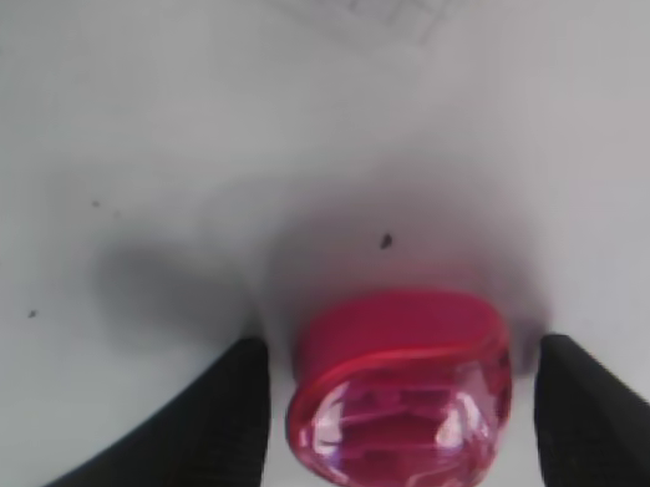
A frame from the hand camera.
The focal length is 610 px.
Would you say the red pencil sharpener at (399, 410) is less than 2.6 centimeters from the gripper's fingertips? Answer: yep
